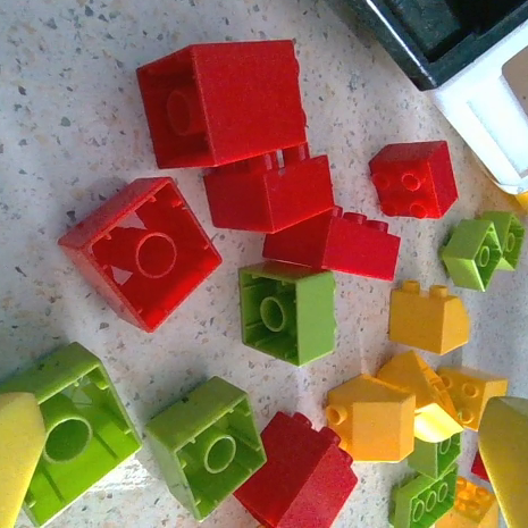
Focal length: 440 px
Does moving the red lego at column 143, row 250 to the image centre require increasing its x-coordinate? yes
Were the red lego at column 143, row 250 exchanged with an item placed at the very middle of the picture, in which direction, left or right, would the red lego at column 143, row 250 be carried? right
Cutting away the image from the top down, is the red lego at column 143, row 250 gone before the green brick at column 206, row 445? yes
